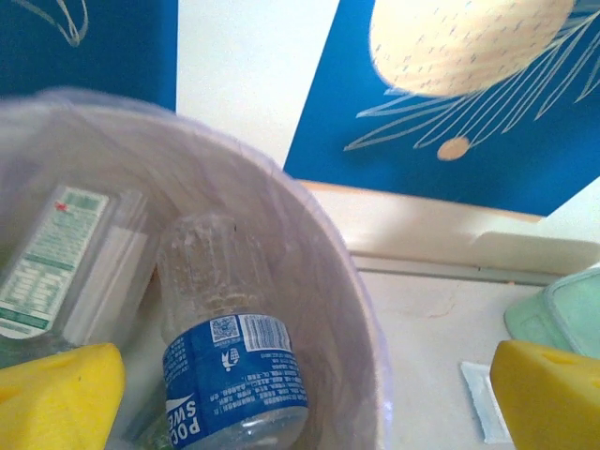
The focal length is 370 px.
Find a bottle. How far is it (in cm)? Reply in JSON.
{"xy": [236, 396], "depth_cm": 14.8}
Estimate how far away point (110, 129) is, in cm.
20.3
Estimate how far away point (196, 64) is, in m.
0.328
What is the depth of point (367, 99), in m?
0.370
